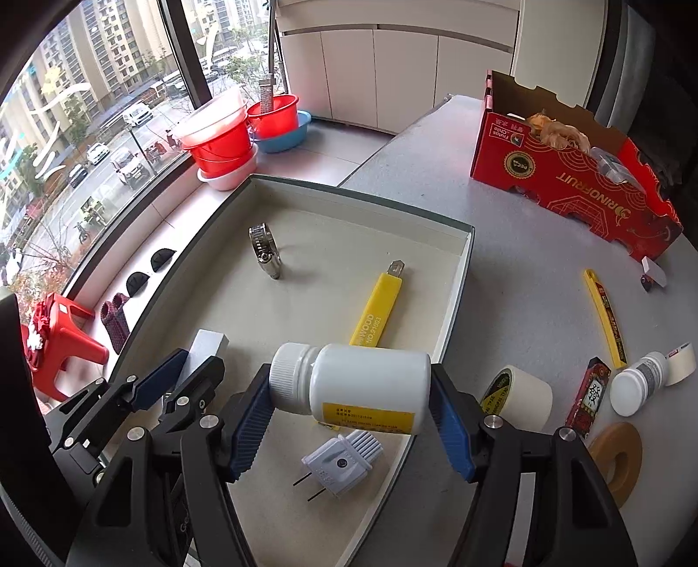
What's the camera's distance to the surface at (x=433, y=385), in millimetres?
101
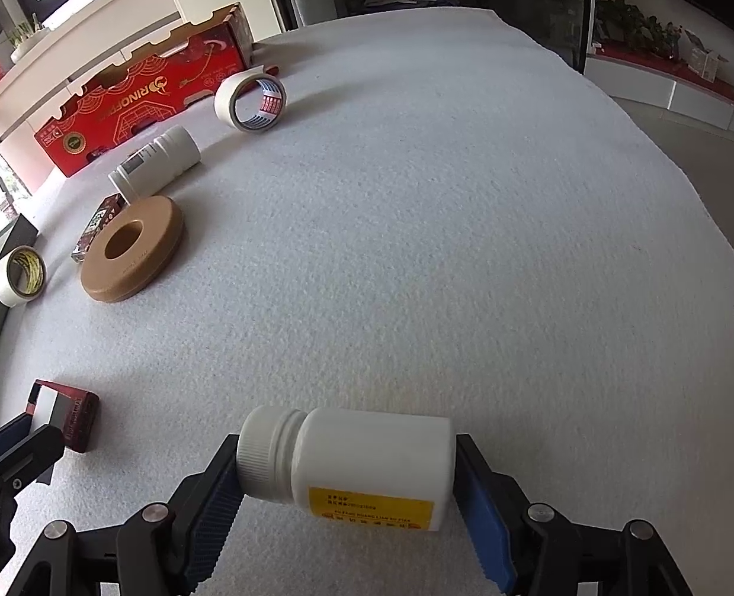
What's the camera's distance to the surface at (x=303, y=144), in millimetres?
249
